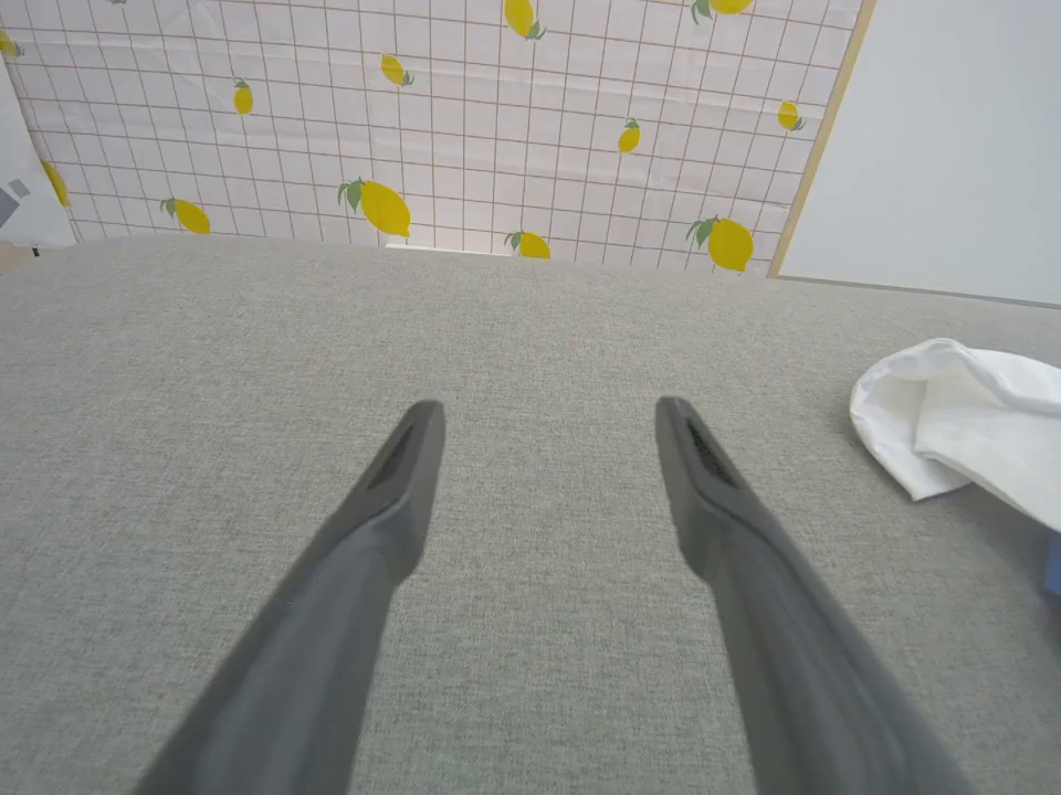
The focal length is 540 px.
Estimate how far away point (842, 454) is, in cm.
25.4
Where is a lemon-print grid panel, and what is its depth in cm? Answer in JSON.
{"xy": [444, 110], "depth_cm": 82.1}
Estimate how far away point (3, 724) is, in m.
0.145
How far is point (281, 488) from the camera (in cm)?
21.5
